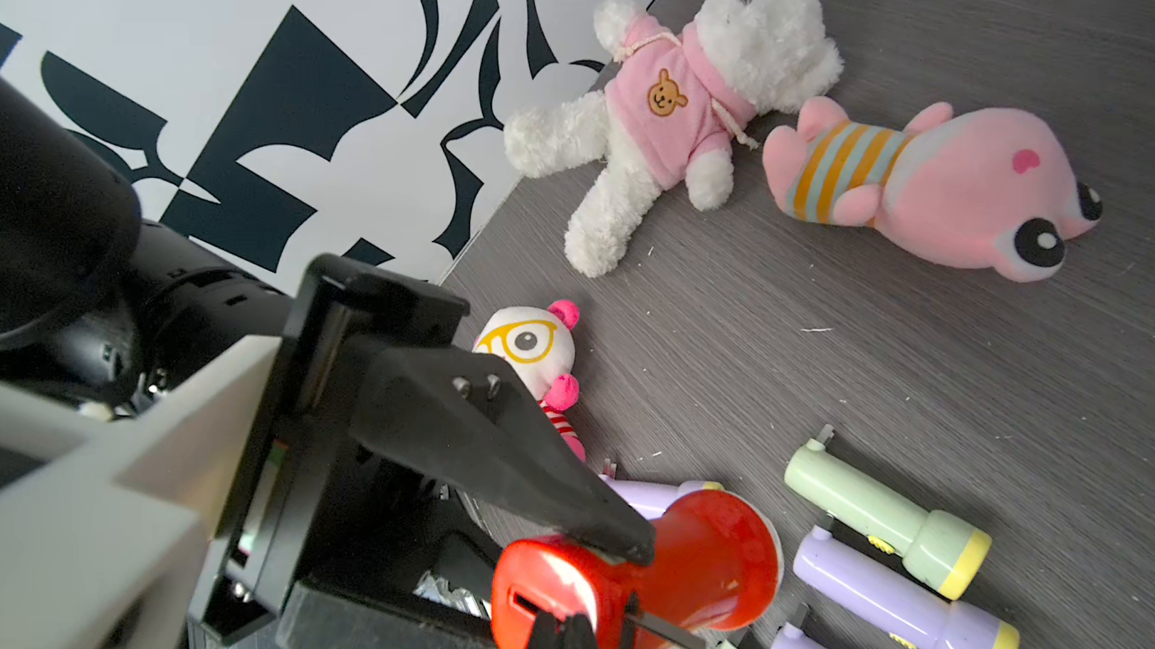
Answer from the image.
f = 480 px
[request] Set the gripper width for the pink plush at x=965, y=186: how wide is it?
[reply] approx. 11.9 cm
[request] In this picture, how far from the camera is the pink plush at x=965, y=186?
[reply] approx. 30.3 cm
